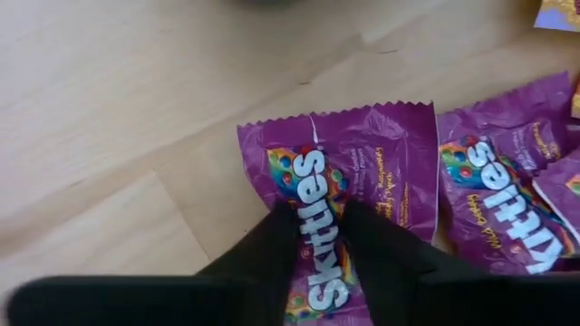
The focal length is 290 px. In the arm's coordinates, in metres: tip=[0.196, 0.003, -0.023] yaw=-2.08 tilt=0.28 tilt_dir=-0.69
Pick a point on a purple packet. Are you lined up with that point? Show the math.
Purple packet: at (349, 196)
Spot straight below the gripper: (319, 217)
Error right in the image ≈ 0.008 m
Error up in the image ≈ 0.010 m
Image right, in the arm's axes = (cos(yaw), sin(yaw)) = (cos(-2.08), sin(-2.08)) = (-0.487, -0.873)
Image up, in the arm's axes = (-sin(yaw), cos(yaw)) = (0.873, -0.487)
Move = error right × image right + error up × image up = 0.008 × (-0.487, -0.873) + 0.010 × (0.873, -0.487) = (0.005, -0.012) m
New position = tip + move = (0.196, 0.003) + (0.005, -0.012) = (0.201, -0.009) m
Length of the move = √(0.005² + (-0.012)²) = 0.013 m
Lined up (within 0.02 m)? 0.013 < 0.02, so yes
